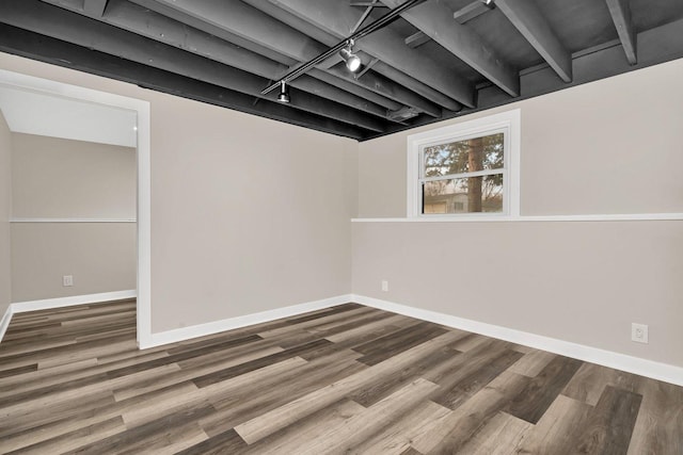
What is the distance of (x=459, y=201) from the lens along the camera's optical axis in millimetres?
3682

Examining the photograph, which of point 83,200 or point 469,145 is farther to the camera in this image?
point 83,200

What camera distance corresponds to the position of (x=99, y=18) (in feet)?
6.50

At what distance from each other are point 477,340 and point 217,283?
8.79 feet

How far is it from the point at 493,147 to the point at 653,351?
2144 millimetres

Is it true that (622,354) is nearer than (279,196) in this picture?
Yes

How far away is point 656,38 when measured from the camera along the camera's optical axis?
2.38 meters

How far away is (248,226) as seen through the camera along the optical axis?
140 inches

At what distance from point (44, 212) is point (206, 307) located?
10.2ft

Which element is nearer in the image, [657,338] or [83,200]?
[657,338]

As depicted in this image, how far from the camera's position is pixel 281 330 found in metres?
3.39

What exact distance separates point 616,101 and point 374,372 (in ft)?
9.38

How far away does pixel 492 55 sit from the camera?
2684 millimetres

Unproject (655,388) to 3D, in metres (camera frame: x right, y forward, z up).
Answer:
(2.15, 2.19, -1.10)

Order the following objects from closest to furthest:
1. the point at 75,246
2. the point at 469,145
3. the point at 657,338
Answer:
1. the point at 657,338
2. the point at 469,145
3. the point at 75,246

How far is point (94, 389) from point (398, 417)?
2046 mm

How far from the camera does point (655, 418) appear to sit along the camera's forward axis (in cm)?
186

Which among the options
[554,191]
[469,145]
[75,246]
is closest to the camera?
[554,191]

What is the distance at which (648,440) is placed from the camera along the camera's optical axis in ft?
5.49

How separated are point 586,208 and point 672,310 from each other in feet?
2.99

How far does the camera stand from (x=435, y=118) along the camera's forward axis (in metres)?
3.70

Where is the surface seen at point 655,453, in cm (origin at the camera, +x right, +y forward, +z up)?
(156, 158, -112)

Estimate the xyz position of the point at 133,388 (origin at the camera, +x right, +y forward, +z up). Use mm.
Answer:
(-1424, 2195, -1106)
